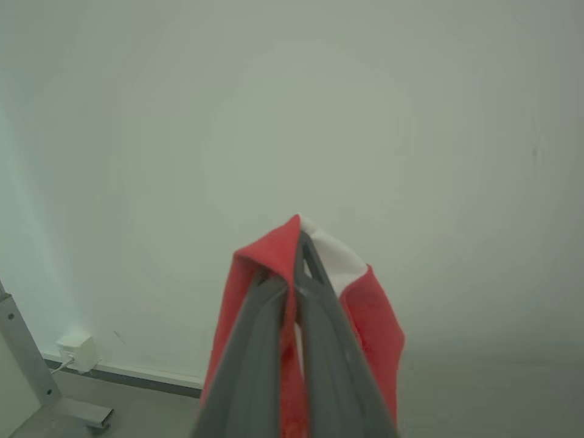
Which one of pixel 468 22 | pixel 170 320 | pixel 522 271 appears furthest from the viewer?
pixel 170 320

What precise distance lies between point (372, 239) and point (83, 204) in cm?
61.4

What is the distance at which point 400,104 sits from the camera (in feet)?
1.460

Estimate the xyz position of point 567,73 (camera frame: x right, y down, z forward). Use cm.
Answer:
(36.0, -19.0, 39.1)

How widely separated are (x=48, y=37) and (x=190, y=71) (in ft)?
1.034

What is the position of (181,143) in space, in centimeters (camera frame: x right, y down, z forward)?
(-20.2, -13.8, 53.4)

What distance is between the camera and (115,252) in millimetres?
640

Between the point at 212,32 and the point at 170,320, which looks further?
the point at 170,320

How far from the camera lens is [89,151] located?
58.3 cm

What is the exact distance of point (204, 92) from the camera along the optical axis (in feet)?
1.643

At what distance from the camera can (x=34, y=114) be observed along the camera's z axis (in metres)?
0.592

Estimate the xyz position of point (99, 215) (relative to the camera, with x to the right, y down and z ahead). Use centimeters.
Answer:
(-42.4, -0.8, 62.3)

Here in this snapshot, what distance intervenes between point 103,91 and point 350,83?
0.454 m

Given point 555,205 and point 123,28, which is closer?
point 555,205

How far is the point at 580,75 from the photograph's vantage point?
0.388m

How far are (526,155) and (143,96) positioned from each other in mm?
622

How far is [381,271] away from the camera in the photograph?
20.27 inches

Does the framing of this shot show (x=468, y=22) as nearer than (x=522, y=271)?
Yes

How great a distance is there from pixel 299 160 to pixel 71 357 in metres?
0.806

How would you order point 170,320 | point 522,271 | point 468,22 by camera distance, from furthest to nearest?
point 170,320
point 522,271
point 468,22

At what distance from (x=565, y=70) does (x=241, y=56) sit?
1.480ft

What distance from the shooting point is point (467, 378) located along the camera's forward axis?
503 millimetres

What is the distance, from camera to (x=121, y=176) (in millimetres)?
581
